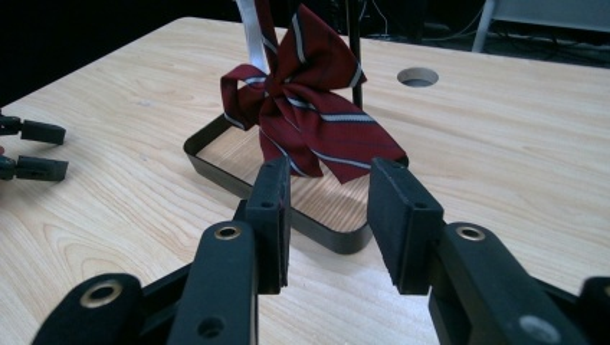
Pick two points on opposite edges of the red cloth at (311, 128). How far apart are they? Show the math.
Real size ~ 12.5 cm
Edge pixels: (262, 31), (339, 182)
Apparent size = sqrt((339 - 262)**2 + (182 - 31)**2) = 169 px
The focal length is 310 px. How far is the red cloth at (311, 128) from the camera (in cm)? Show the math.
Distance = focal length * real size / apparent size = 310 * 12.5 / 169 = 22.9 cm
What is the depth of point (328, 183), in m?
0.271
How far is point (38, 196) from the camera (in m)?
0.327
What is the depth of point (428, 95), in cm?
36.0
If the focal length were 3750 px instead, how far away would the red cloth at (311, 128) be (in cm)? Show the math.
Distance = focal length * real size / apparent size = 3750 * 12.5 / 169 = 277.4 cm
